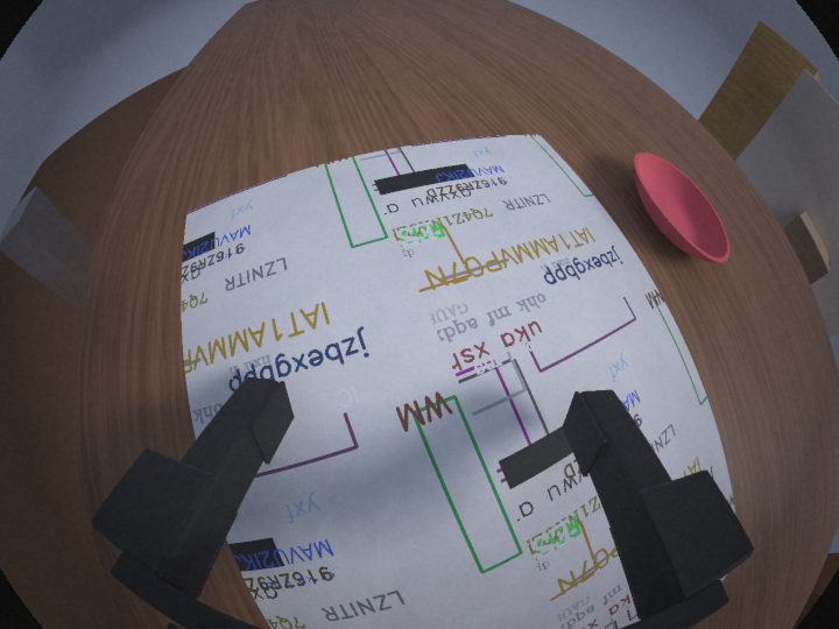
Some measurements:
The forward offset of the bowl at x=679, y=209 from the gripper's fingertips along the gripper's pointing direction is 0.11 m.
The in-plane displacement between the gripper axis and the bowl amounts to 0.17 m right and 0.07 m up.
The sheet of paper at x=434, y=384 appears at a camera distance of 0.10 m.
